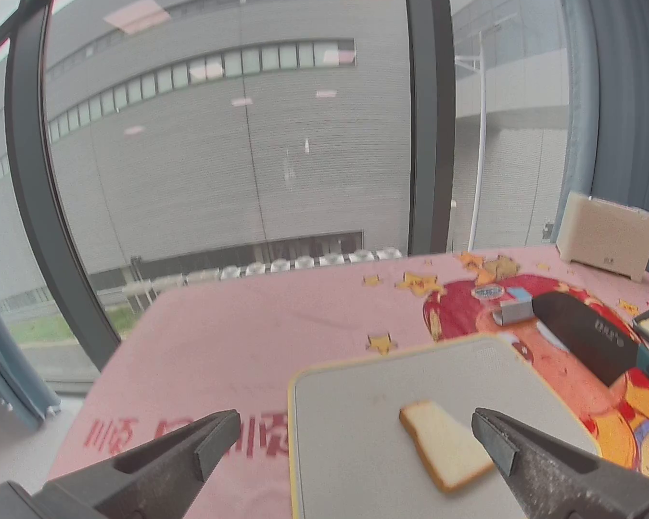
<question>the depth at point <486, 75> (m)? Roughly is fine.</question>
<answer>0.68 m or so.</answer>
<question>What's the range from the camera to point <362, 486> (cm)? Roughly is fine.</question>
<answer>Estimated at 14 cm.</answer>
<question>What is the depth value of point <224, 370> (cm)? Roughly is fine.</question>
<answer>Point <224, 370> sits about 26 cm away.</answer>
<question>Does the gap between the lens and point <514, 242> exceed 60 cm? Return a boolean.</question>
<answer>true</answer>
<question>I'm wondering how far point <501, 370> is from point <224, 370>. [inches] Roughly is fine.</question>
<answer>Best guess: 12 in.</answer>
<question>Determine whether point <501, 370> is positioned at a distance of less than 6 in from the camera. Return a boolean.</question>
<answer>false</answer>
